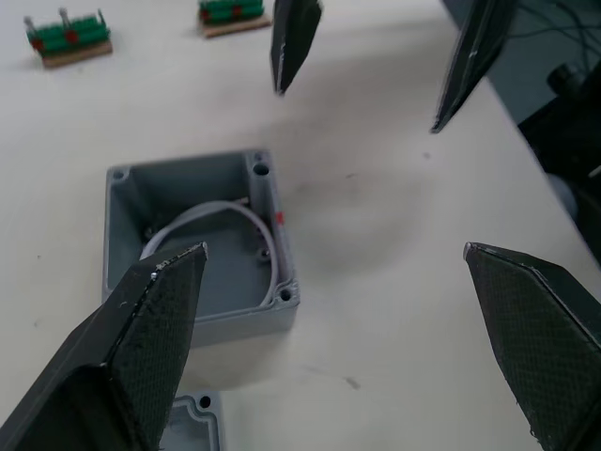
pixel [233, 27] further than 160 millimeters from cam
yes
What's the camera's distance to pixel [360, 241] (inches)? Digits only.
8
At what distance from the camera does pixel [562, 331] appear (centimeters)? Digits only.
6
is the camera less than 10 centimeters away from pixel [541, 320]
yes
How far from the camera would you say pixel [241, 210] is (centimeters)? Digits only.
19
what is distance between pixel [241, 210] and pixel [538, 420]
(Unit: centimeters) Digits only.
15
